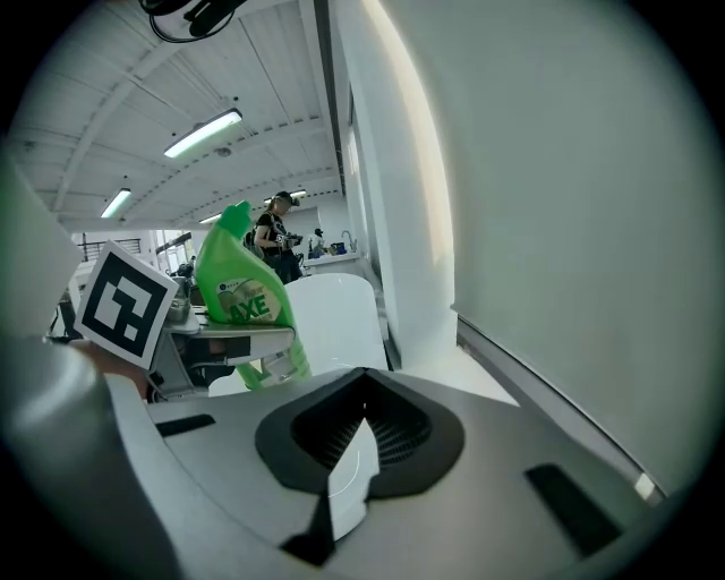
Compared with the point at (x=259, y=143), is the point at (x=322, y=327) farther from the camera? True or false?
False.

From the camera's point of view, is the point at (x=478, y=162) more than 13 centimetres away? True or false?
True.

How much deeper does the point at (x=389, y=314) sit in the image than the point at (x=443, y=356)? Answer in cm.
9.4

